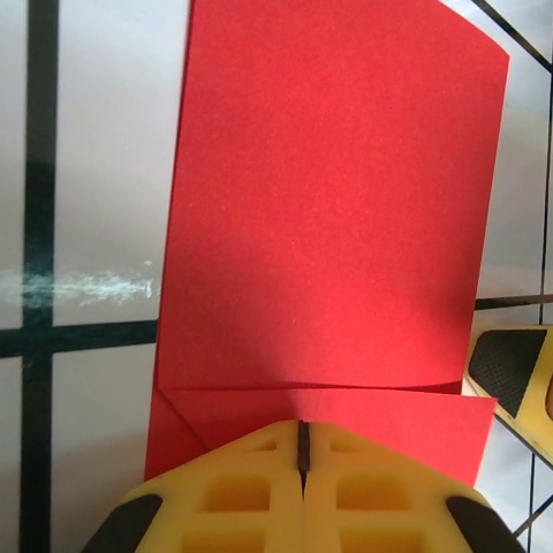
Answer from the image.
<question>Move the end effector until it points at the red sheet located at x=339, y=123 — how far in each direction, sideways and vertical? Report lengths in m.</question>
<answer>0.008 right, then 0.058 up</answer>
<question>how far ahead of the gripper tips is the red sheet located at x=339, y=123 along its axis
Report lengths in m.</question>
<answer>0.038</answer>
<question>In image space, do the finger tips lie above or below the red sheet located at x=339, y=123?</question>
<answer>below</answer>
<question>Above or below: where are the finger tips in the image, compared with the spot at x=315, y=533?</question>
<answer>above</answer>
